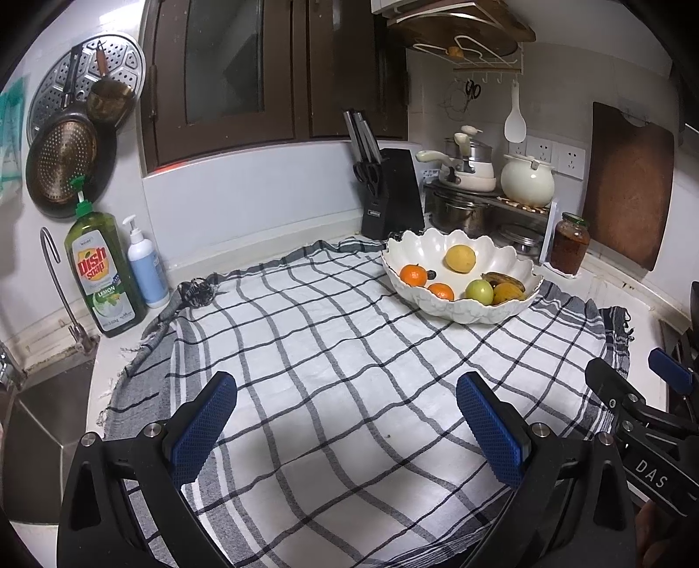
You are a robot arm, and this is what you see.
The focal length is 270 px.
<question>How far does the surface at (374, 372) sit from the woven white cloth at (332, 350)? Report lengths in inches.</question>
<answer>About 2.6 inches.</answer>
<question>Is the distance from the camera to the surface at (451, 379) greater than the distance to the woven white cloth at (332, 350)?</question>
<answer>no</answer>
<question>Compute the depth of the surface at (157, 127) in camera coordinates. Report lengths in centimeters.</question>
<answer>Maybe 38.6 centimeters.</answer>
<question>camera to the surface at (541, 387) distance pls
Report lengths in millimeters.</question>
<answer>Looks like 264 millimeters.</answer>
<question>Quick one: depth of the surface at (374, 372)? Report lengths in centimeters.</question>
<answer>31.2 centimeters.</answer>
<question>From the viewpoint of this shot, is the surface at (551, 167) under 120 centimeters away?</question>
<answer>yes</answer>
